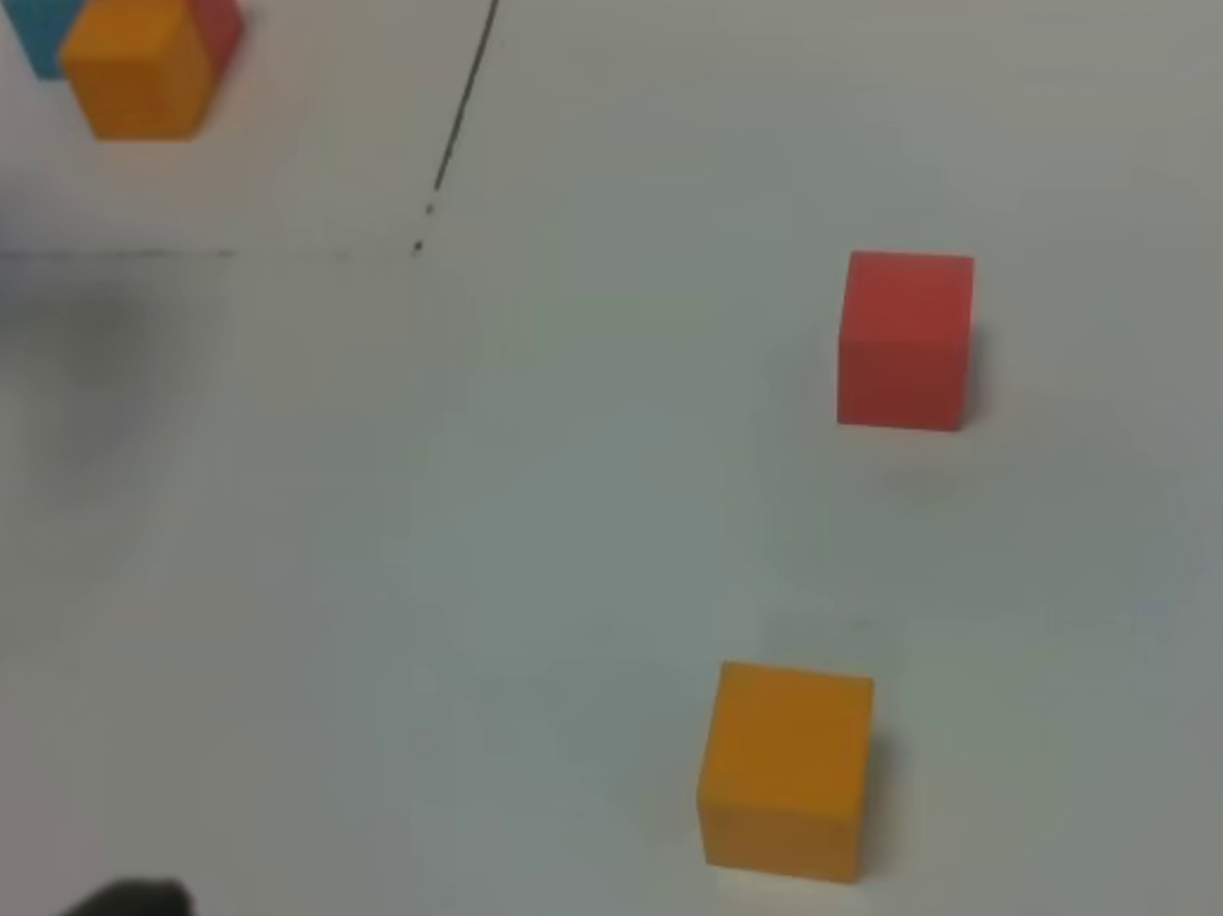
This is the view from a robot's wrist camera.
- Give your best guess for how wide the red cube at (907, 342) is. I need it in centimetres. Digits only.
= 4.0
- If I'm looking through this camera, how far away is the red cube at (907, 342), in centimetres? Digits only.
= 44.5
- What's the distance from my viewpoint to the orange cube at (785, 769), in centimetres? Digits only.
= 35.6
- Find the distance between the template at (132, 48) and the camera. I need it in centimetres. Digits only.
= 54.0
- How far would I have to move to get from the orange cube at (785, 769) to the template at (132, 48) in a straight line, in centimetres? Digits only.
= 38.2
